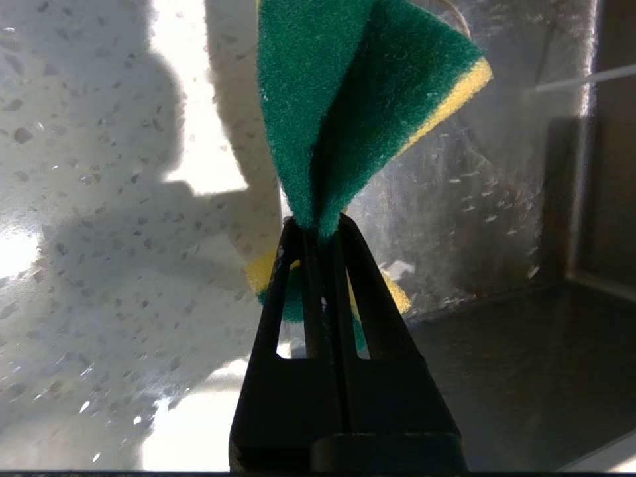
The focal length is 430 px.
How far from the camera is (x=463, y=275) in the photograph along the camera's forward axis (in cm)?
47.4

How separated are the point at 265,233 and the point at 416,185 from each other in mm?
324

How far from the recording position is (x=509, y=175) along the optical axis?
48.5cm

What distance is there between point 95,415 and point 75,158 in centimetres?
7.8

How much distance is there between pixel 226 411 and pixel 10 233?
0.090m

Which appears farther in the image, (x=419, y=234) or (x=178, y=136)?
(x=419, y=234)

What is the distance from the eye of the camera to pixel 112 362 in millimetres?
127

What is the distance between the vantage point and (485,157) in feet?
1.546

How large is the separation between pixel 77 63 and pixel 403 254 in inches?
14.62

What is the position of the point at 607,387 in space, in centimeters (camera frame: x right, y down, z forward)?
(22.8, 11.8, 35.7)

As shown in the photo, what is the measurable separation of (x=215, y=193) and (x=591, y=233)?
0.514 meters

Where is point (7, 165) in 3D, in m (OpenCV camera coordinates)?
(-0.082, -0.019, 0.106)

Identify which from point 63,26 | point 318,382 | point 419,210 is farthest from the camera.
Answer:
point 419,210

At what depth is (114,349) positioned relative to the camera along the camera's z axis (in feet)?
0.417

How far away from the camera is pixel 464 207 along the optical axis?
46.7 centimetres

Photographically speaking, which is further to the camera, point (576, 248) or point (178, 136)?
point (576, 248)

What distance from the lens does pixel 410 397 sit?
7.5 centimetres

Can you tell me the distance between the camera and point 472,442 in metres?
0.307

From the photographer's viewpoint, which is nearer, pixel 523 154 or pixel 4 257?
pixel 4 257

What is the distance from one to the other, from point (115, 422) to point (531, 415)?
30.8 cm

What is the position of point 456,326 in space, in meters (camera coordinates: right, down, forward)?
(0.138, 0.089, 0.444)

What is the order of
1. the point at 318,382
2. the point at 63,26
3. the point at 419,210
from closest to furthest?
1. the point at 318,382
2. the point at 63,26
3. the point at 419,210

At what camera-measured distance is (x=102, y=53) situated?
114 millimetres
